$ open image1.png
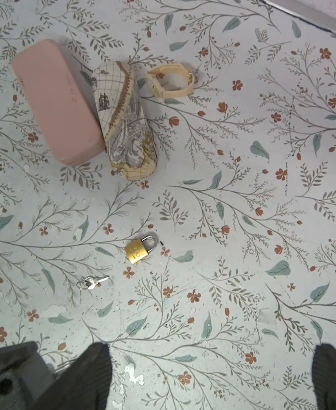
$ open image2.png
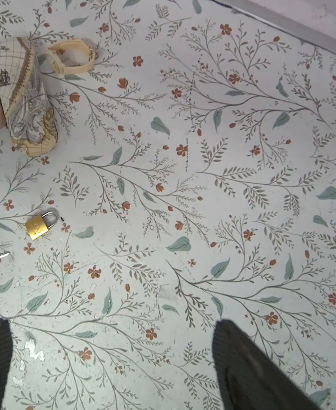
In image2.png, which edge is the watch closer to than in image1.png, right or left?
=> left
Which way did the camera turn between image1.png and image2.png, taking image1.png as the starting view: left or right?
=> right
